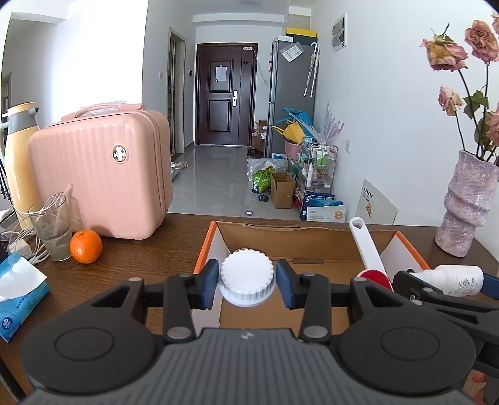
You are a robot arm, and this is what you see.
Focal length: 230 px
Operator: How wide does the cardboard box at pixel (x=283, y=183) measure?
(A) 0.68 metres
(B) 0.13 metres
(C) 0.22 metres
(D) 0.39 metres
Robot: C
